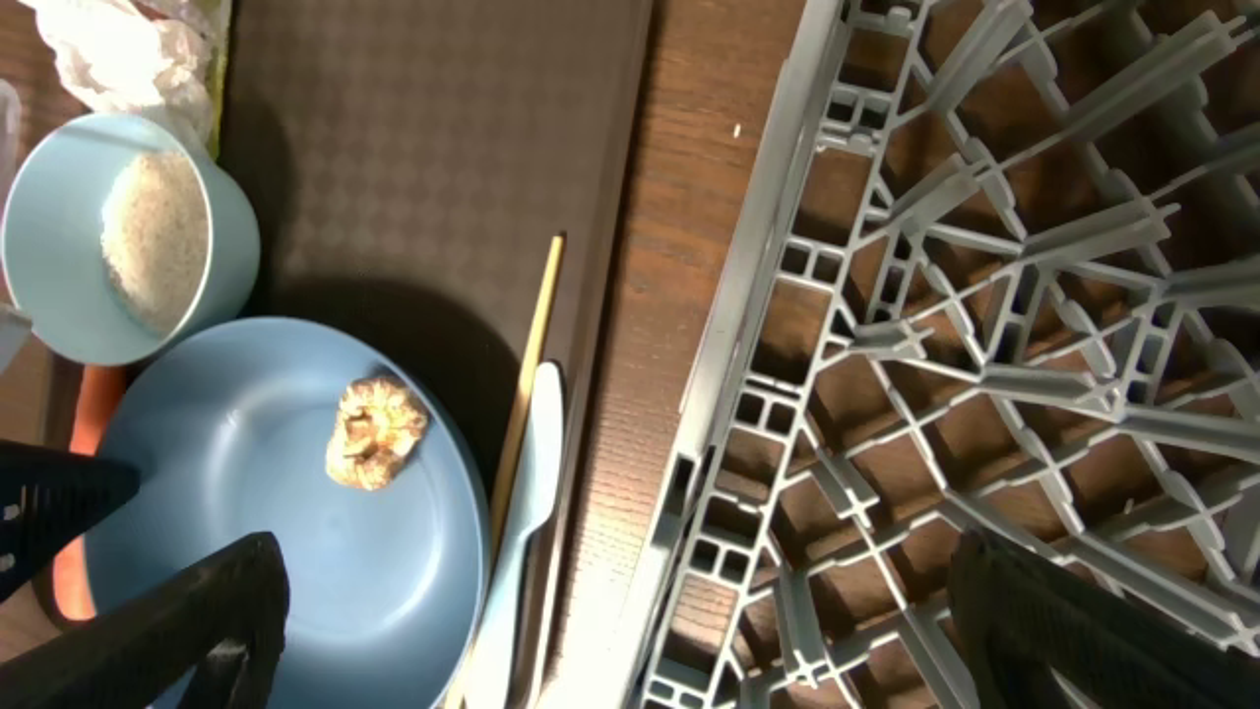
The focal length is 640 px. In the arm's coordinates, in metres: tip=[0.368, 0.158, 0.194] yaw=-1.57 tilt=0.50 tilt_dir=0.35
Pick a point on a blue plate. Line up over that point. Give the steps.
Blue plate: at (221, 426)
Spot straight below the gripper: (689, 474)
Gap right in the image ≈ -0.245 m
Gap up in the image ≈ 0.004 m
Image right, in the arm's axes = (cos(yaw), sin(yaw)) = (cos(-1.57), sin(-1.57)) = (0.001, -1.000)
Image up, in the arm's axes = (-sin(yaw), cos(yaw)) = (1.000, 0.001)
Move = gap right × image right + gap up × image up = -0.245 × (0.001, -1.000) + 0.004 × (1.000, 0.001) = (0.004, 0.245) m
New position = tip + move = (0.368, 0.158) + (0.004, 0.245) = (0.372, 0.403) m
Distance to move = √(0.004² + 0.245²) = 0.245 m
Already lined up (within 0.02 m)? 0.245 ≥ 0.02, so no
